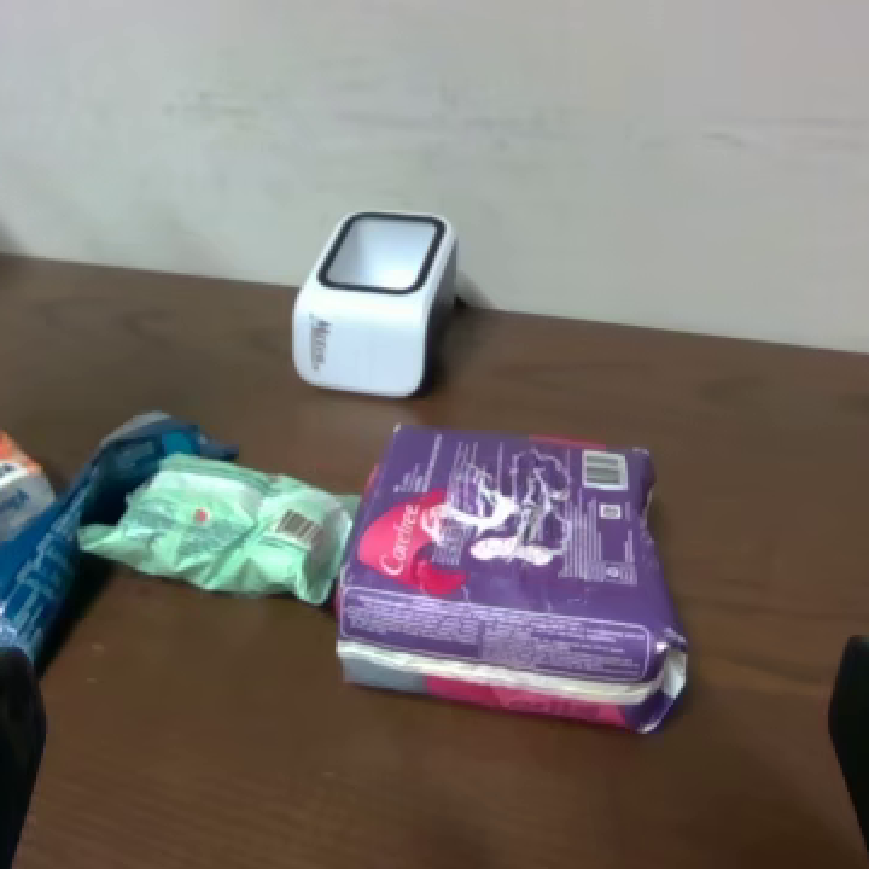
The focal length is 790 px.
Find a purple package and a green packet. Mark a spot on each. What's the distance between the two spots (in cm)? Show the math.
Purple package: at (505, 604), depth: about 27.0 cm
Green packet: at (235, 529), depth: about 33.8 cm
Offset in the image plane: about 11.1 cm
Depth offset = 33.8 - 27.0 = 6.8 cm
Straight-line distance = sqrt(offset in the image plane^2 + depth offset^2) = sqrt(11.1^2 + 6.8^2) = 13.0 cm
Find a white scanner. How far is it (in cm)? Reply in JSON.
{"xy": [375, 298], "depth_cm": 47.8}
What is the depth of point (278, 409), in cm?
49.1
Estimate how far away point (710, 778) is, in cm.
26.9
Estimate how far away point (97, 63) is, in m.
0.624
